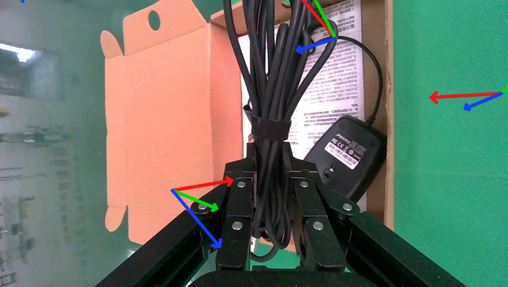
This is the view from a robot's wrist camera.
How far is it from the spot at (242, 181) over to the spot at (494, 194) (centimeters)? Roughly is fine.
Straight line: 18 cm.
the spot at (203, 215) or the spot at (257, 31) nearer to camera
That's the spot at (203, 215).
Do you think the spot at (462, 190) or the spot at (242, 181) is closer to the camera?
Closer: the spot at (242, 181)
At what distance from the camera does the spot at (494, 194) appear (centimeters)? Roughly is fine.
18 cm, roughly.
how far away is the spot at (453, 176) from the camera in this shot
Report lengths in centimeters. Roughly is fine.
Around 19 cm.
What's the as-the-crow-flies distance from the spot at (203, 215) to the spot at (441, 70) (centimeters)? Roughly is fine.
Around 20 cm.
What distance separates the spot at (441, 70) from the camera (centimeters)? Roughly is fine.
The depth is 19 cm.
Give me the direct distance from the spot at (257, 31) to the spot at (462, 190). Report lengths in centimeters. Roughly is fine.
Just about 18 cm.
